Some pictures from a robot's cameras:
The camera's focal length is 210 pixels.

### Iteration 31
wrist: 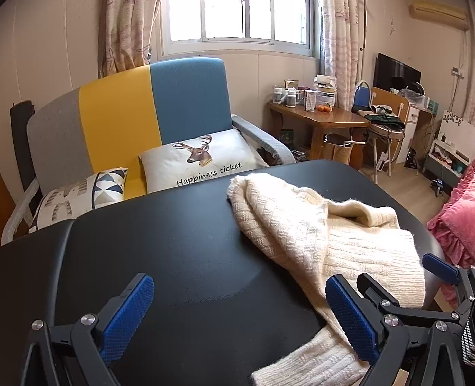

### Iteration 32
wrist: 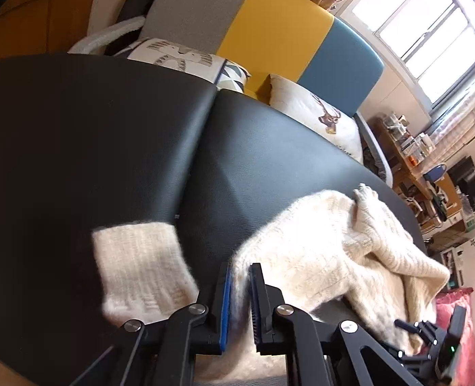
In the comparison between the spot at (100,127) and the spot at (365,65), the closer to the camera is the spot at (100,127).
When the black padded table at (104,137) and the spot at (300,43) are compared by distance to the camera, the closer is the black padded table at (104,137).
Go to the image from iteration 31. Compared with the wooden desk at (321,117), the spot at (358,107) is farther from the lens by 37.7 centimeters.
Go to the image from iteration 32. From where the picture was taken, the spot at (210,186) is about 25.4 centimeters away.
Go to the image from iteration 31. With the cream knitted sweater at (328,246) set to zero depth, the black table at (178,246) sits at 8.2 centimeters.
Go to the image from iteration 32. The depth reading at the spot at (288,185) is 30.8 centimeters.
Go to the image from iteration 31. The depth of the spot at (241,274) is 31.2 centimeters.
